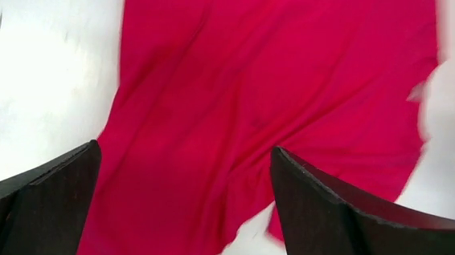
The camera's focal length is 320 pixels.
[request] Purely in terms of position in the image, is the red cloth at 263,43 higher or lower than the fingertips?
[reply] Higher
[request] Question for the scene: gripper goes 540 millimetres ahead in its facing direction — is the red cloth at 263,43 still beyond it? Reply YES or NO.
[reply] NO
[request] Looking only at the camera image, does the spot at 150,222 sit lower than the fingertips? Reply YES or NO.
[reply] YES
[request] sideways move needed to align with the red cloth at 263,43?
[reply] Right 91 millimetres
